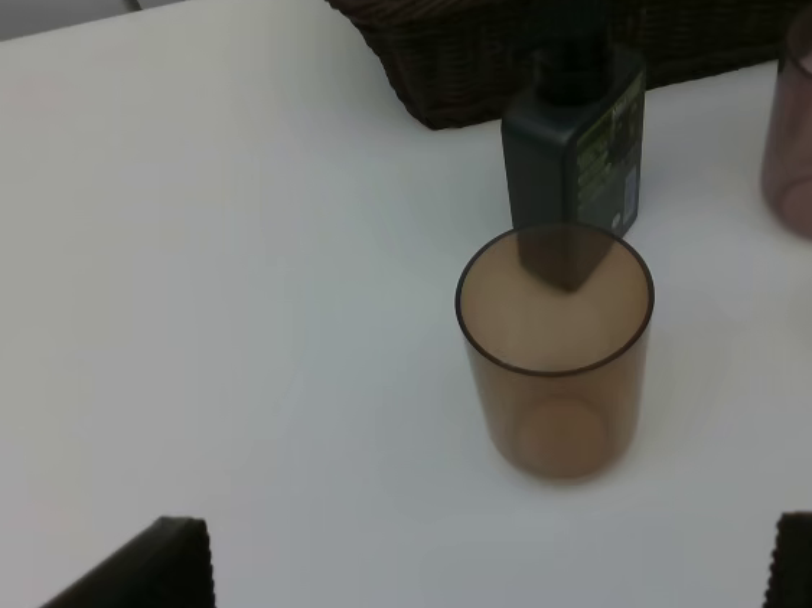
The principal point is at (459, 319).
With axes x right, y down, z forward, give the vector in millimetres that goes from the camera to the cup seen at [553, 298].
(39, -8, 367)
